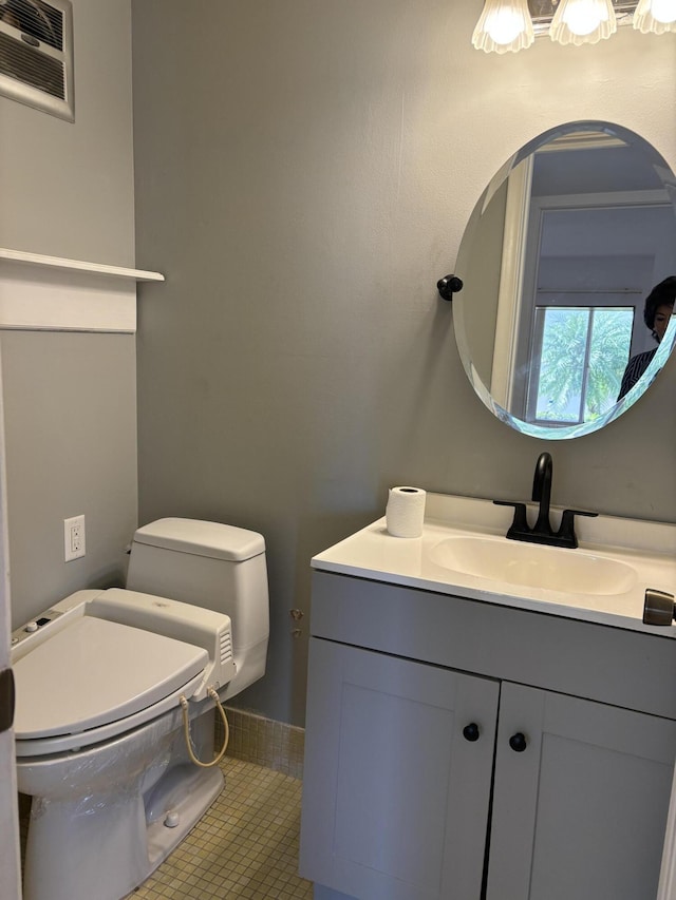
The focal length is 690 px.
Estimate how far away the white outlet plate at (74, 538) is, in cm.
195.7
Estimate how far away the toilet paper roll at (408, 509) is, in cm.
159.6
